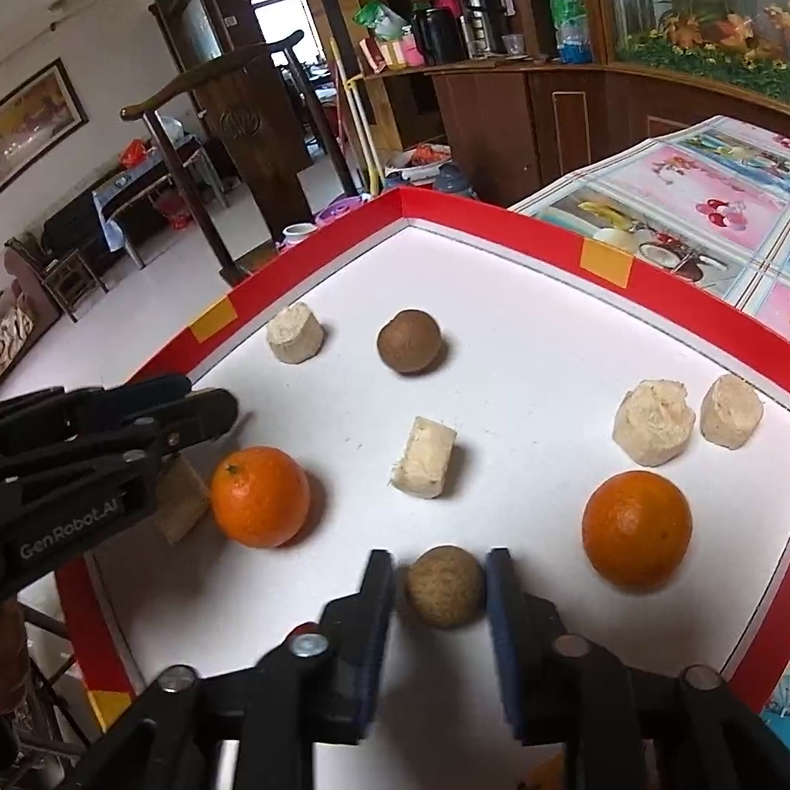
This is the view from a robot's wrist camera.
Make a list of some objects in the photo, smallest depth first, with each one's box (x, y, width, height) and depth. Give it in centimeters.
1. beige candy chunk: [701, 374, 63, 76]; 12.3 cm
2. beige candy chunk: [613, 380, 83, 87]; 12.4 cm
3. beige candy chunk: [390, 416, 67, 83]; 12.5 cm
4. beige candy chunk: [266, 301, 58, 63]; 17.1 cm
5. wooden chair: [120, 30, 238, 256]; 67.5 cm
6. wooden cabinet: [433, 72, 114, 134]; 109.8 cm

